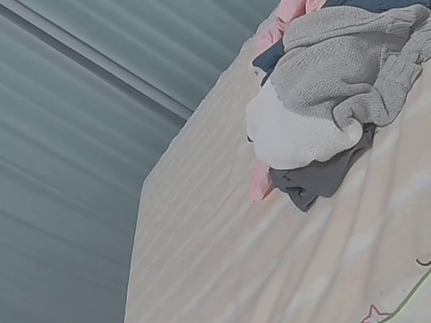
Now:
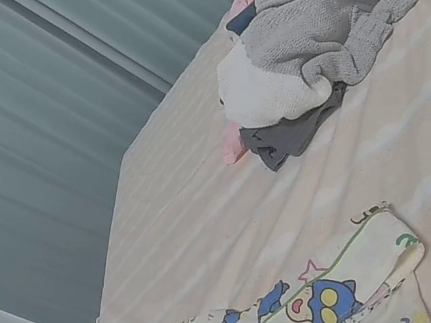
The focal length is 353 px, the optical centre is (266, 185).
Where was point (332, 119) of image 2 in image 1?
[362, 162]
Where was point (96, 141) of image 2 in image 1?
[116, 166]
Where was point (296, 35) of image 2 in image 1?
[327, 77]
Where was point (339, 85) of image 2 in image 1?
[370, 126]
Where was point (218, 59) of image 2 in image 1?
[242, 93]
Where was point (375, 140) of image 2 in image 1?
[408, 186]
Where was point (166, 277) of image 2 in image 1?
[192, 312]
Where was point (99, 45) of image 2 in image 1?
[120, 72]
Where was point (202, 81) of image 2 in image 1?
[224, 111]
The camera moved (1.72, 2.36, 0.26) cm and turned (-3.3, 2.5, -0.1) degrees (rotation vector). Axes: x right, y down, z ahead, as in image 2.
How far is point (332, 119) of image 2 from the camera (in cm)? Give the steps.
In image 1: (362, 162)
Lens distortion: small
Corrected for the turn = (362, 162) rotated by (3.3, -2.5, 0.1) degrees = (346, 142)
Shift in y = 142 - 119 = 23 px
Pixels from centre = 142 - 185 = -43 px
Depth = (focal length × move down - pixels from centre × move ahead) / shift = (353 × 2.36 - (-43) × 0.26) / 23 = (833.08 - (-11.18)) / 23 = 844.26 / 23 = 36.7 cm
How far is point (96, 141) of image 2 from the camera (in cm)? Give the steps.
In image 1: (116, 166)
Lens distortion: too large to triangulate
Depth ≈ 145.1 cm
